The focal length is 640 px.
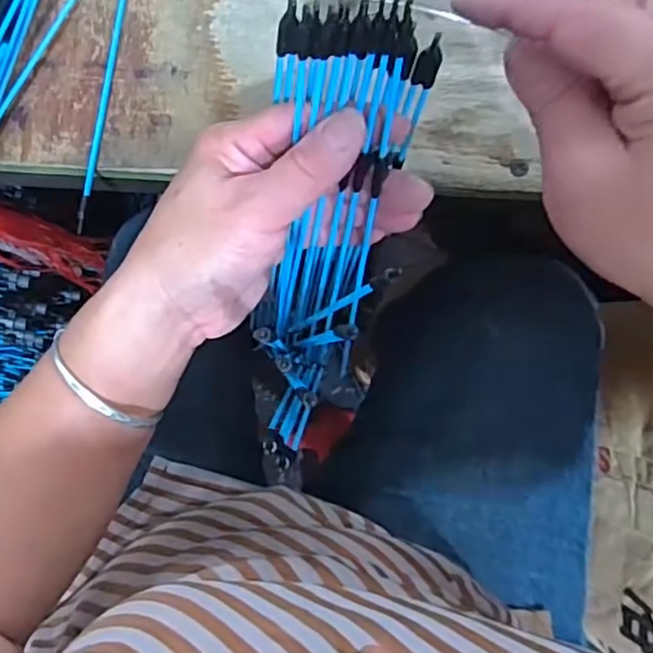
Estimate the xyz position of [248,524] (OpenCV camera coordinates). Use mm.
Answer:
(-52, 115, 389)

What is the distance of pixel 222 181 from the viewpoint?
0.239m

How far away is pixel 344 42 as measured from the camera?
0.724 ft

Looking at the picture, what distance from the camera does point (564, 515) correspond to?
1.488 ft

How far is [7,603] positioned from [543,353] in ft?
1.129

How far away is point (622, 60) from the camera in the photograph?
0.665 ft

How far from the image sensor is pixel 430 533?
1.449ft

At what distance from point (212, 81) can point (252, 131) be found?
0.253ft

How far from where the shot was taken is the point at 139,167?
11.81 inches

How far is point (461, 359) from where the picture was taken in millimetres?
455

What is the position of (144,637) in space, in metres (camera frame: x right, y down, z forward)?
(-0.062, 0.101, 0.209)

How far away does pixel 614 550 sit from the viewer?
726 mm

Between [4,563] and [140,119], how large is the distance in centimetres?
21.5

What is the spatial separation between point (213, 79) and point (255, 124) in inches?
3.00

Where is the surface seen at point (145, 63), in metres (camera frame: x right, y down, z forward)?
(-0.092, -0.133, 0.302)

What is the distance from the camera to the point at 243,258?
0.240 metres
